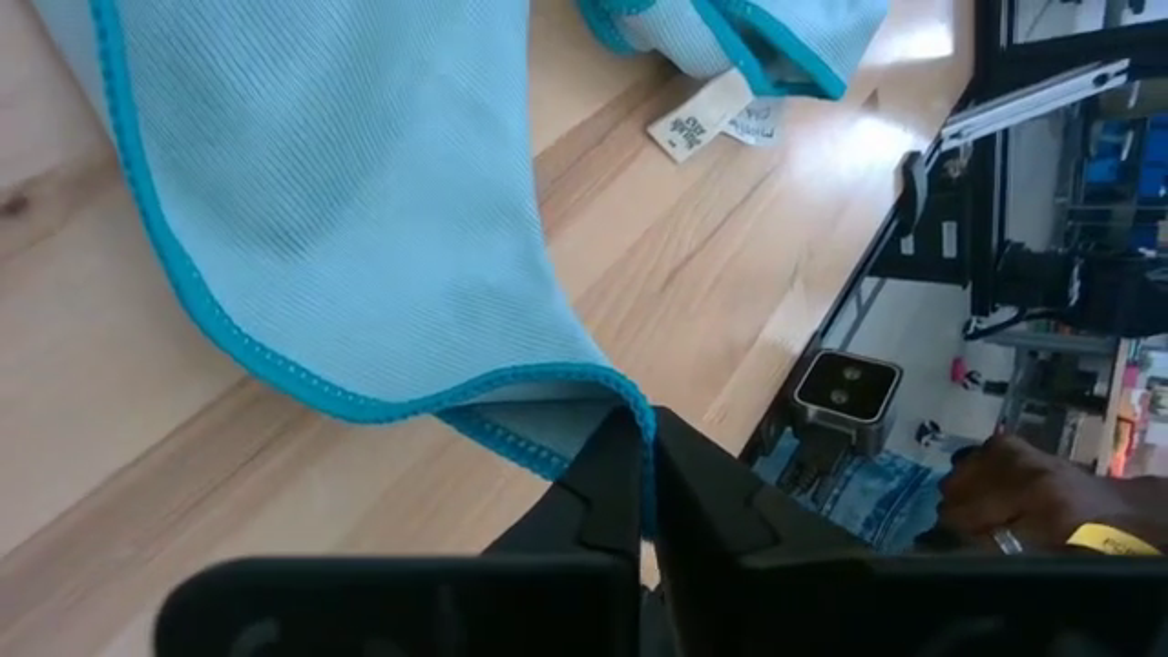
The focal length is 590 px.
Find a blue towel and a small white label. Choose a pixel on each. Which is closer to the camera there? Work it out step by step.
Blue towel: pixel (314, 119), depth ≈ 11.4 cm
Small white label: pixel (687, 128), depth ≈ 20.5 cm
Compare the depths: 11.4 < 20.5
Answer: blue towel
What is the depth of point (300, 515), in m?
0.133
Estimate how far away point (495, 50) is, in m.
0.146
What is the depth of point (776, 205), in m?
0.284
